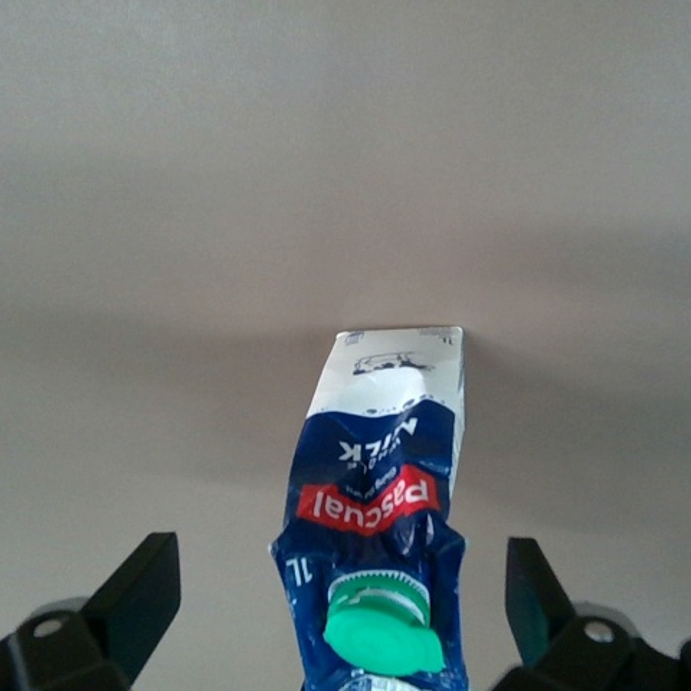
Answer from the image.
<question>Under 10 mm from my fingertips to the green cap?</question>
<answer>nope</answer>
